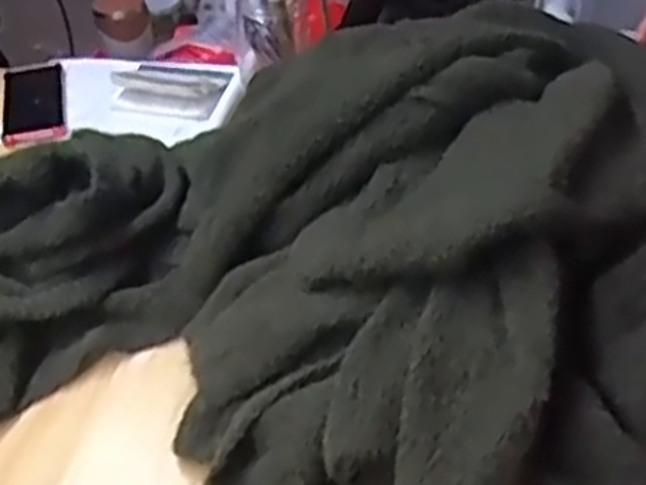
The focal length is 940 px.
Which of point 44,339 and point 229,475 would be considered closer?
point 229,475

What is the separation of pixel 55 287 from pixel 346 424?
338 millimetres

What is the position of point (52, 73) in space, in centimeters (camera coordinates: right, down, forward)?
(-34.7, -21.7, 118.6)

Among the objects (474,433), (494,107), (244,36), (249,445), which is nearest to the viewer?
(474,433)

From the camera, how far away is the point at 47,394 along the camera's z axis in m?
0.807

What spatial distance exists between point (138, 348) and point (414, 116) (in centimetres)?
32.2

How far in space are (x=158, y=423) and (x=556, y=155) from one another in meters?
0.398

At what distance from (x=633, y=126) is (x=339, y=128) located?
0.226 meters

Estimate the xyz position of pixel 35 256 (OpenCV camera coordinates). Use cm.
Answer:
(-25.6, 1.3, 82.6)

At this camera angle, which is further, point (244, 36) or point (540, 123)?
point (244, 36)

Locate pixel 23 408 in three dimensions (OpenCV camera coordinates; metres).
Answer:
(-0.256, 0.142, 0.797)

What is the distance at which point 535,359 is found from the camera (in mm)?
618

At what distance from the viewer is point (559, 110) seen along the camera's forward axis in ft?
2.358

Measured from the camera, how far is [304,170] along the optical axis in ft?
2.529

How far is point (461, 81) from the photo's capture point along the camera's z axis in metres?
0.739

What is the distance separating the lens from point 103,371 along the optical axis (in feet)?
2.710

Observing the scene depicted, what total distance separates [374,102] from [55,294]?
0.331m

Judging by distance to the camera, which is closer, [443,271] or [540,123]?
[443,271]

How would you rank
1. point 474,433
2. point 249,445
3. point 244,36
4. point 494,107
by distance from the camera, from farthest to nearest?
1. point 244,36
2. point 494,107
3. point 249,445
4. point 474,433

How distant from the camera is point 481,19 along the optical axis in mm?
808

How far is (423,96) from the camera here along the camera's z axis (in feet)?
2.470

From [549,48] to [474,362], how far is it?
1.062 feet

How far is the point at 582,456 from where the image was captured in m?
0.622
